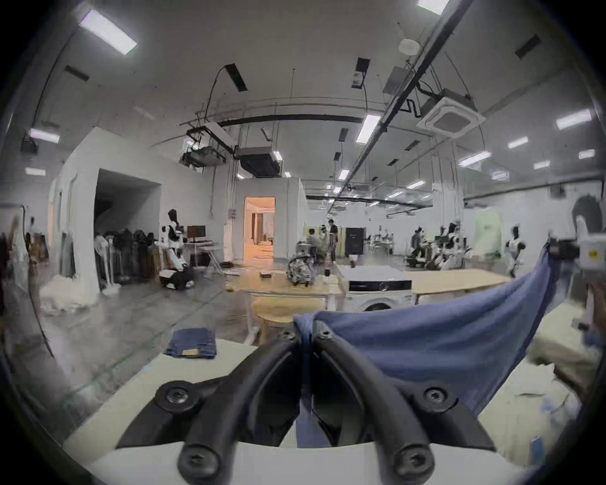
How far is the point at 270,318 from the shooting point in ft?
4.997

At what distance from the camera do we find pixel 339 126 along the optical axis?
19.108 ft

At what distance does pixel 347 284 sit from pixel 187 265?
322.3 cm

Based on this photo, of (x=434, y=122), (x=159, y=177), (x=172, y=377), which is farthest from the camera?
(x=159, y=177)

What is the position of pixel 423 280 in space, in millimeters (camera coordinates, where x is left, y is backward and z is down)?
(-1269, -1612, 401)

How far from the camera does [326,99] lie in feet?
13.990

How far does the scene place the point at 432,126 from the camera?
232.6 centimetres

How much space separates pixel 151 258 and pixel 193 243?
1.349 meters

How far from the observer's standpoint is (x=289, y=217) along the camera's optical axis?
6.291 metres

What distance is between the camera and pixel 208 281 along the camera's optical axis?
3.810m

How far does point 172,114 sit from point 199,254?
17.020 feet

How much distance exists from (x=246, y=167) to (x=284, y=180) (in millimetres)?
1512

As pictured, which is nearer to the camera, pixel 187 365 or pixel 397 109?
pixel 187 365

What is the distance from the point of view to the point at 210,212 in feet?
18.363

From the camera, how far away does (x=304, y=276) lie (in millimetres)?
1566

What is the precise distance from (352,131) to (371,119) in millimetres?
3879

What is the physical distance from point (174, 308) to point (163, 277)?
94.0cm

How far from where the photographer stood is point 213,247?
17.290 feet

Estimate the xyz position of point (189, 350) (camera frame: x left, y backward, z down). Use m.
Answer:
(0.569, -0.677, 0.536)

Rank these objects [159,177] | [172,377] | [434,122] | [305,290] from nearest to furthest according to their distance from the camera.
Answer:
[172,377]
[305,290]
[434,122]
[159,177]

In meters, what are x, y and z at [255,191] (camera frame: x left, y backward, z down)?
(1.753, -6.314, -1.889)

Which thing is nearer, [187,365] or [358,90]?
[187,365]

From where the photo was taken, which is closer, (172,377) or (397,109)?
(172,377)
